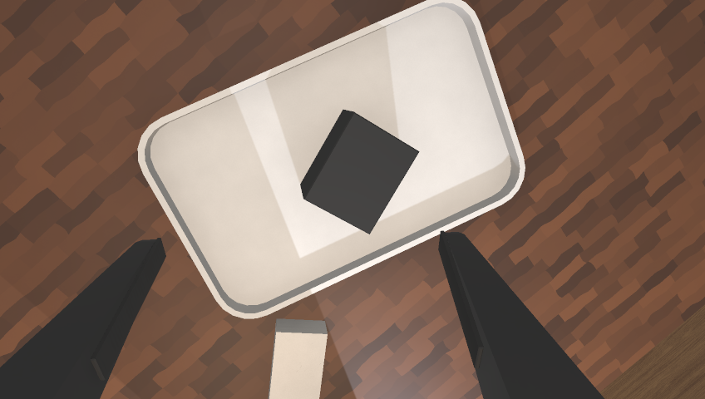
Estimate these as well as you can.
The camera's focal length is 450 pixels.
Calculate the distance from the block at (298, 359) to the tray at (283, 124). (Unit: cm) 19.0
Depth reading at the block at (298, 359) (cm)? 37.0
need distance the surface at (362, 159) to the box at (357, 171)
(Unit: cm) 0.9
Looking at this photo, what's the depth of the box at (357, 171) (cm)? 30.7
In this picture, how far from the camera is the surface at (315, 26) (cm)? 33.7
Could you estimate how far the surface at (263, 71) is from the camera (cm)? 33.8
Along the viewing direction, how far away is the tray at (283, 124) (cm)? 34.6
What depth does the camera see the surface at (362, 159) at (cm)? 30.5
